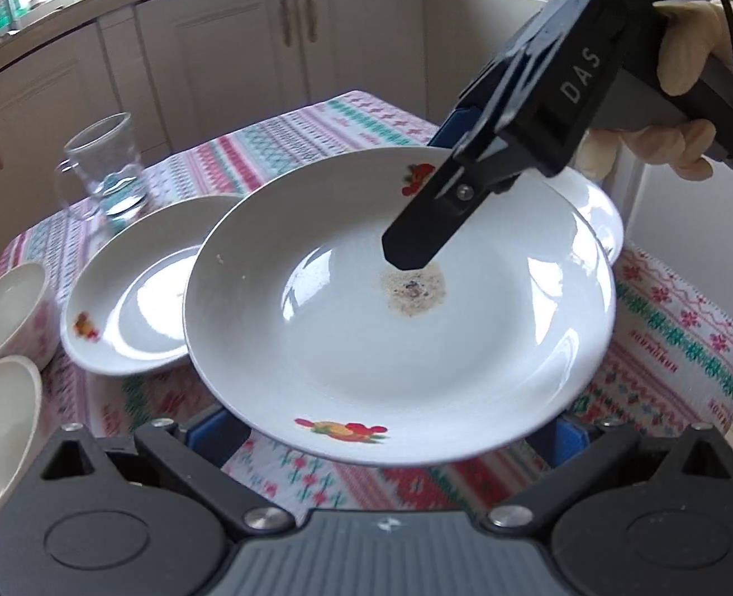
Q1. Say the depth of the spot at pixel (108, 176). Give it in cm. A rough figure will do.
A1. Roughly 36 centimetres from the viewpoint.

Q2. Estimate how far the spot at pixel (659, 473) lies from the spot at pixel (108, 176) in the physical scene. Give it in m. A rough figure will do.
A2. Around 0.47 metres.

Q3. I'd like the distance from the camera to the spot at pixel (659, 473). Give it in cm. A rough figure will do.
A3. It's about 6 centimetres away.

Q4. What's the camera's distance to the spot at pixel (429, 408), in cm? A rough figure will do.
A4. 15 centimetres.

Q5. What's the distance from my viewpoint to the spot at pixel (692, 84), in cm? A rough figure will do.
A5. About 12 centimetres.

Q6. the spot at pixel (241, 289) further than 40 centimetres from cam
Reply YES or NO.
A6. NO.

